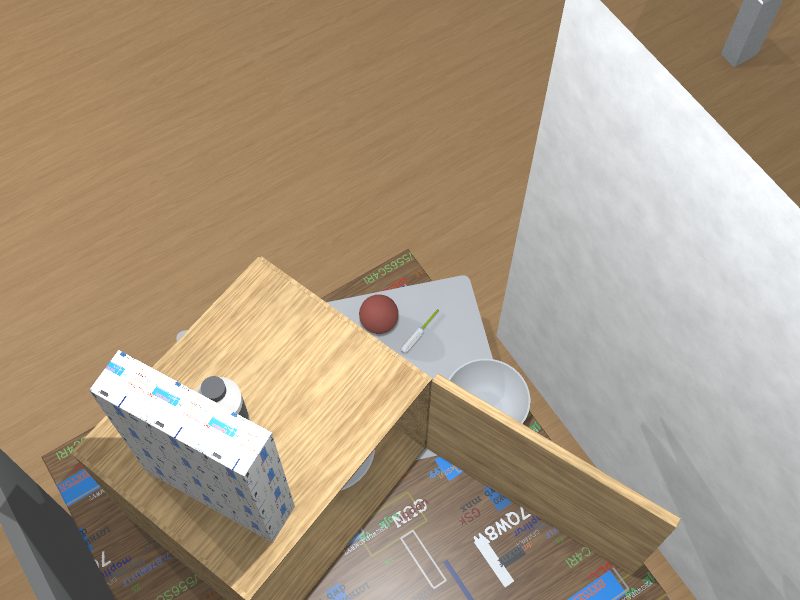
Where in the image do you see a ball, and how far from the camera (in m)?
[378, 314], 1.730 m

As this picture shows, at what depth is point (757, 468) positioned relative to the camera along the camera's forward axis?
5.710 feet

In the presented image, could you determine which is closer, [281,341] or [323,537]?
[281,341]

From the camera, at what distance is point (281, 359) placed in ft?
4.747

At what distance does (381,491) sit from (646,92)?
726mm

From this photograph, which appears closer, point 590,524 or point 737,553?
point 590,524

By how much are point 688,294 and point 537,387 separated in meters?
0.889

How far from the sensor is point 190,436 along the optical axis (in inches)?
43.16

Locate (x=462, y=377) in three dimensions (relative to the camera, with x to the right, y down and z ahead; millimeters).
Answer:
(103, 127, 1720)

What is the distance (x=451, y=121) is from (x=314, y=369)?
155.7 cm

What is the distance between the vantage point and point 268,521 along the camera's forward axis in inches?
49.60

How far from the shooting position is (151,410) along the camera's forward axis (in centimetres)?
110.9

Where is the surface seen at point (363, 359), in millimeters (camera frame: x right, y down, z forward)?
(-50, 82, 1447)

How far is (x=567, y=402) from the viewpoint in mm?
2373

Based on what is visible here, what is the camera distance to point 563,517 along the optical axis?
1.570 metres

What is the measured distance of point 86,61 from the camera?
2949 mm

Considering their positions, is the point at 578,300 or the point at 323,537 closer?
the point at 323,537

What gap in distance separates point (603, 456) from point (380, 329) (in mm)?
833
